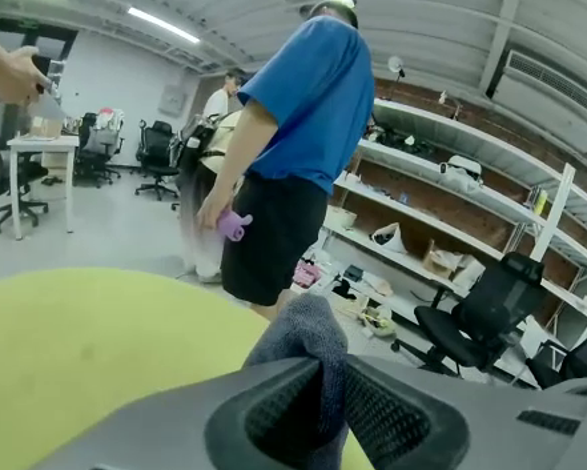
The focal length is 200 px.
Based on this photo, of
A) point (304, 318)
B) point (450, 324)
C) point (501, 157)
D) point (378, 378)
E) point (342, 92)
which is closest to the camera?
point (378, 378)

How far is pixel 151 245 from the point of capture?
72.45 inches

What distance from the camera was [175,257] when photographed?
1791 millimetres

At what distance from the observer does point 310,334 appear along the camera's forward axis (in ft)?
0.304

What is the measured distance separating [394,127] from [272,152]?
2.254 m

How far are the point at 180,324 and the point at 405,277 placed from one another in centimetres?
258.3

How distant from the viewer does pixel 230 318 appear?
0.280 meters

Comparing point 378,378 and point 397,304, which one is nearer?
point 378,378

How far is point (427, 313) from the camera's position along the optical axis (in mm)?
1110

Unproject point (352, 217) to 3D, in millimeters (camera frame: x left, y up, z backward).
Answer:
(-639, 200, -2170)

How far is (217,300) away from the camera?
30.9 centimetres

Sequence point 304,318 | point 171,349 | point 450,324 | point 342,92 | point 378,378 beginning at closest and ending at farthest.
point 378,378
point 304,318
point 171,349
point 342,92
point 450,324

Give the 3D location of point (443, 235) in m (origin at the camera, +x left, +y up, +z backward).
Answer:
(-1.715, 0.037, -1.941)

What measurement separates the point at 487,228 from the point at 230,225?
8.562ft

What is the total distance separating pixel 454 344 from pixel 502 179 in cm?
205.0

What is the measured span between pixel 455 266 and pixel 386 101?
1.685 m

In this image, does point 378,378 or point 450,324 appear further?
point 450,324

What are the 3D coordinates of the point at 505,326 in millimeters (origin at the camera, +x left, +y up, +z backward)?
(-1419, -601, -832)

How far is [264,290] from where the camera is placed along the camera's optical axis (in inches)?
27.41

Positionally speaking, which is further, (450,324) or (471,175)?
(471,175)

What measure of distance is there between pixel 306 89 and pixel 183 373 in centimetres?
60.3

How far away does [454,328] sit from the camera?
1010 mm

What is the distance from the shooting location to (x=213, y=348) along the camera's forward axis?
0.228 metres
